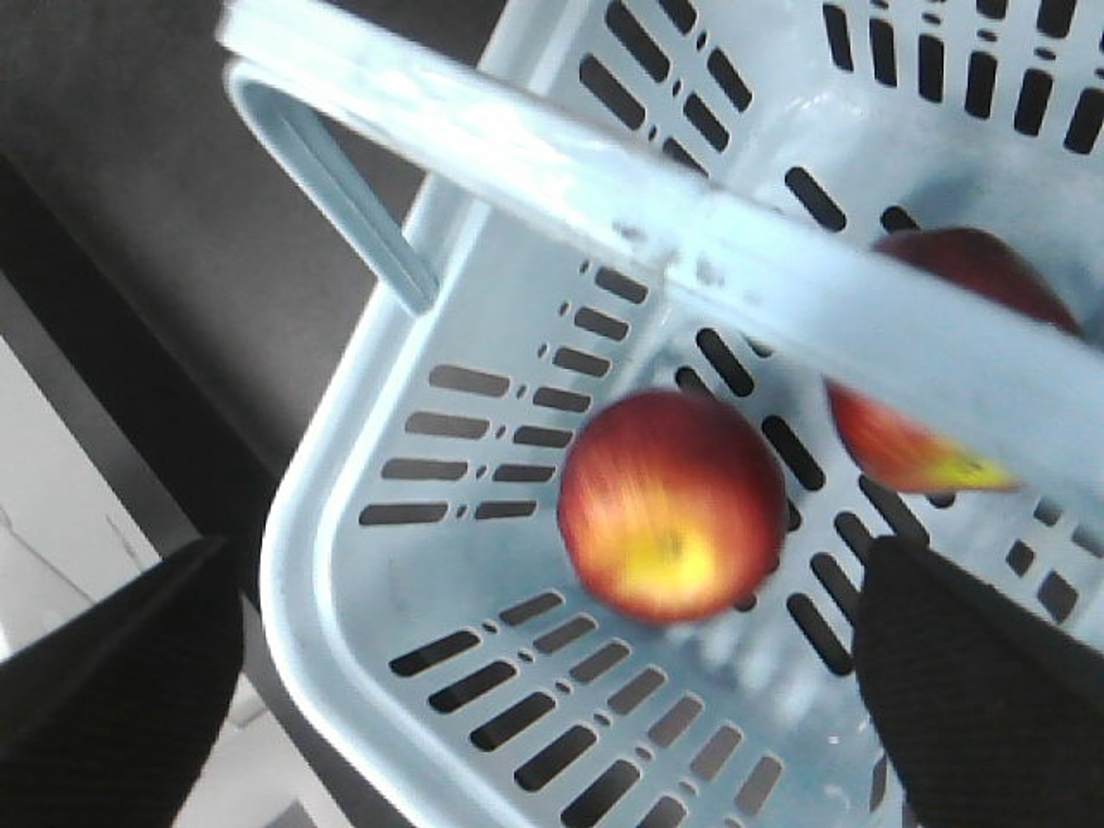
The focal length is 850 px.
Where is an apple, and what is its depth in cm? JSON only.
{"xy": [673, 490], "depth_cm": 26.8}
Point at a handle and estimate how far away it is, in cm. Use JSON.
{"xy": [991, 378], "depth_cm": 10.1}
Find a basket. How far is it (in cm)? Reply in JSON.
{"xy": [442, 646], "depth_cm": 27.8}
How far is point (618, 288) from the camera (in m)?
0.32
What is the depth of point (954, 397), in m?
0.10
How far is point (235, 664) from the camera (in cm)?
11.7
